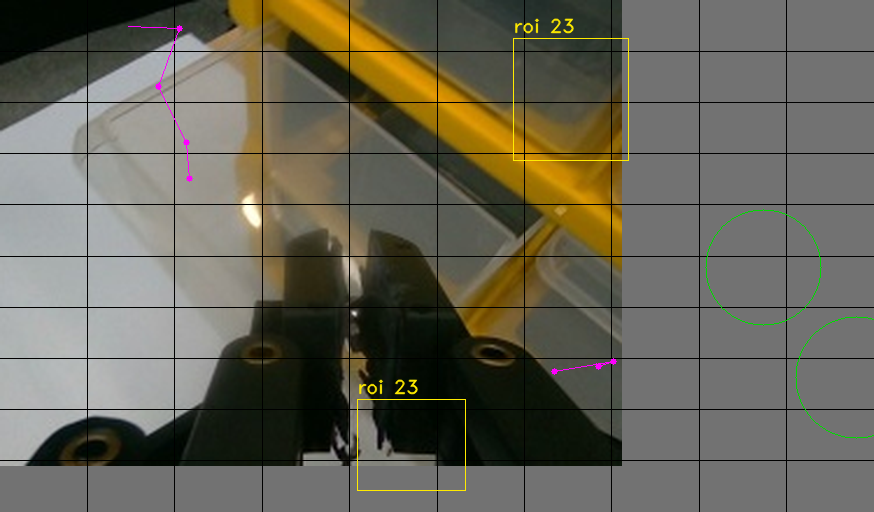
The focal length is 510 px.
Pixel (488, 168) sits 14.7 cm from the camera.
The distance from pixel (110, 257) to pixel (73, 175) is 8.6 cm.
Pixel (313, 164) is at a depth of 21.4 cm.
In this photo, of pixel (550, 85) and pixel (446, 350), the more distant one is pixel (550, 85).
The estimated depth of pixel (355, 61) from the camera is 16.5 cm.
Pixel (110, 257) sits 36.1 cm from the camera.
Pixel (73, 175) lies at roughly 39.9 cm from the camera.
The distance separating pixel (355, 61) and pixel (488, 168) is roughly 5.5 cm.
